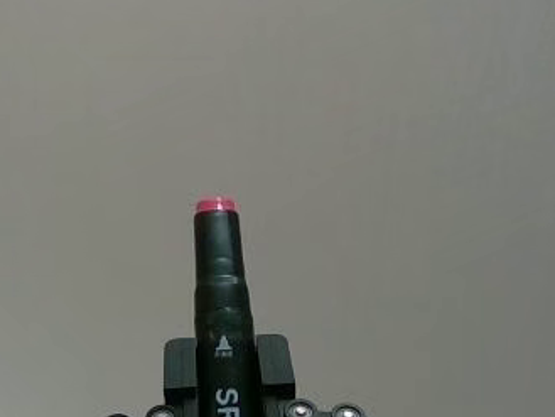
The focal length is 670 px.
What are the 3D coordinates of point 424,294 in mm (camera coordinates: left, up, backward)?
(-69, -41, -330)

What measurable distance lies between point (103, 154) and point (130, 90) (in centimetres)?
4.5

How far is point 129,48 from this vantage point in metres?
0.397

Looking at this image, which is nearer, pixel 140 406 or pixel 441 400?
pixel 441 400

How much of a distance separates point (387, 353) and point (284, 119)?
0.429 feet

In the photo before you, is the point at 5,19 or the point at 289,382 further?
the point at 5,19

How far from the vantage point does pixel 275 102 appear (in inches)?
14.16

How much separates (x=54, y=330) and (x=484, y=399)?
0.873 ft

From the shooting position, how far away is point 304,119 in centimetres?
35.3

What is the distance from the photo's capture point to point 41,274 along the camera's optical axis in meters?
0.436

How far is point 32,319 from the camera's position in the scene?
1.444 feet

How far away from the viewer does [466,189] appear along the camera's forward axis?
320 mm

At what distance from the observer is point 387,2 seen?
33.1 centimetres

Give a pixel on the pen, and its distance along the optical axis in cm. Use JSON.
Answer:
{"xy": [218, 297], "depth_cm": 15.8}

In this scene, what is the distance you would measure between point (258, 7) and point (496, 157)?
14.8cm

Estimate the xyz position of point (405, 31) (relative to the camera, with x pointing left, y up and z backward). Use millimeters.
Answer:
(-63, 87, -329)

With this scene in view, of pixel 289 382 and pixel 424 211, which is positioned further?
pixel 424 211

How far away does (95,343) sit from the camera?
41.8 centimetres
